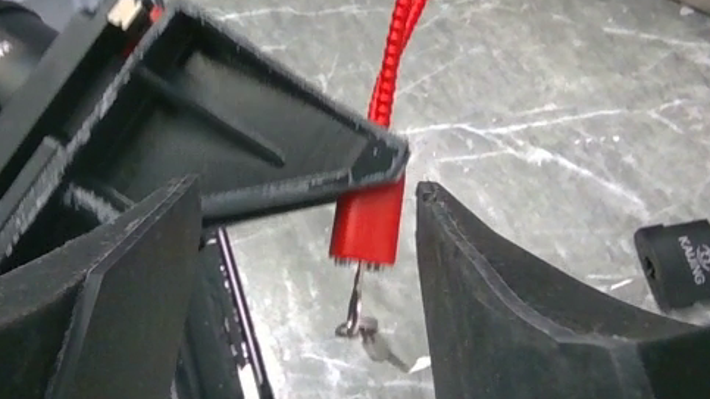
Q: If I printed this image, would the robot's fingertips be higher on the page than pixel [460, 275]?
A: yes
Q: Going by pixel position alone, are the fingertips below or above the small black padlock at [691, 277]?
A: above
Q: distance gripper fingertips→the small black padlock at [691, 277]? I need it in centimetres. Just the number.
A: 38.4
